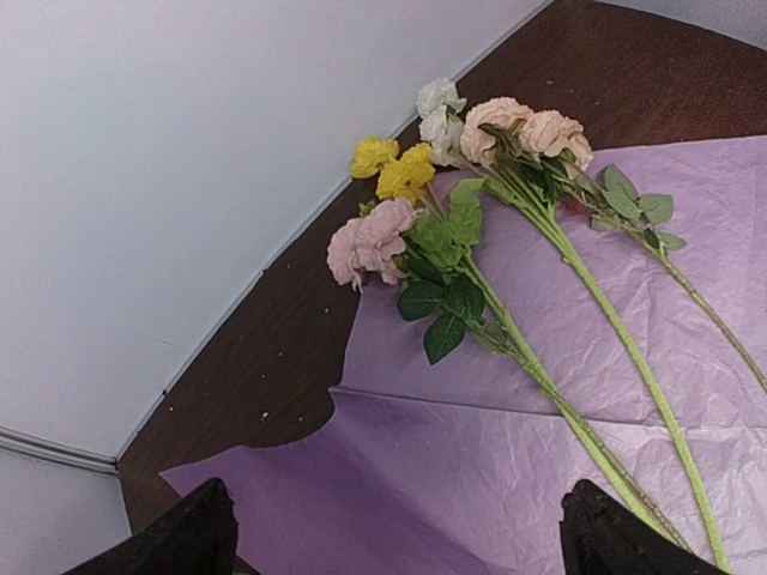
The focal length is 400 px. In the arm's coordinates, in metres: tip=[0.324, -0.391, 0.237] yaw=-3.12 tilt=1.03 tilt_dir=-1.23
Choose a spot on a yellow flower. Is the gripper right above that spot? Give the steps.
Yellow flower: pixel (374, 152)
Where the gripper would land: (536, 503)
Error right in the image ≈ -0.124 m
Error up in the image ≈ 0.391 m
Image right, in the arm's axes = (cos(yaw), sin(yaw)) = (cos(-3.12), sin(-3.12)) = (-1.000, -0.022)
Image up, in the arm's axes = (-sin(yaw), cos(yaw)) = (0.022, -1.000)
Move = error right · image right + error up · image up = -0.124 · (-1.000, -0.022) + 0.391 · (0.022, -1.000) = (0.133, -0.388) m
Goal = tip + move = (0.324, -0.391) + (0.133, -0.388) = (0.457, -0.779) m
Length of the move = √(0.133² + (-0.388)²) = 0.410 m
Lined up (within 0.02 m)? 0.410 ≥ 0.02, so no
